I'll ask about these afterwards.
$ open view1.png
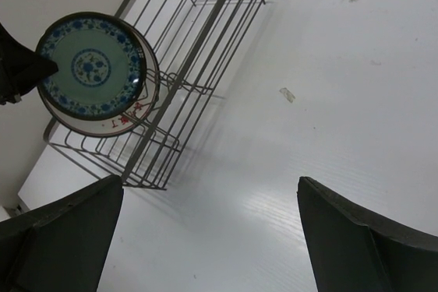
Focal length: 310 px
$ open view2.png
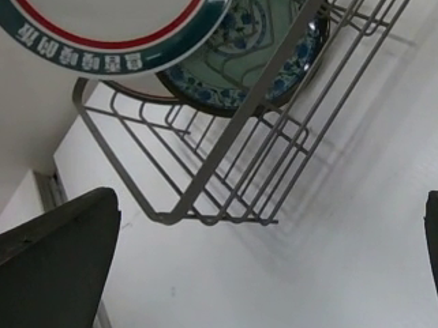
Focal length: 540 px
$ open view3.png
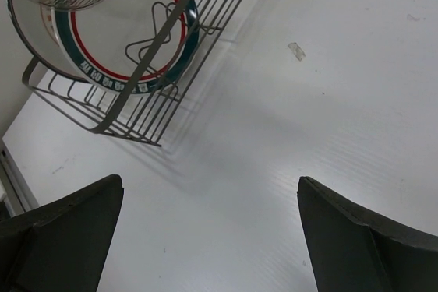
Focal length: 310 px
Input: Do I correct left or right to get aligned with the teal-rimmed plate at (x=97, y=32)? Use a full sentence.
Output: To grasp the teal-rimmed plate at (x=97, y=32), the jaws have to slide left.
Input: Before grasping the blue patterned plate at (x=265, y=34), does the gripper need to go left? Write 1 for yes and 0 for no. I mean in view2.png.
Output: 1
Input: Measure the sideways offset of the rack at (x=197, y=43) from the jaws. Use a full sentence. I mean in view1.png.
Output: The left/right displacement of the rack at (x=197, y=43) relative to the tool tip is 0.027 meters to the left.
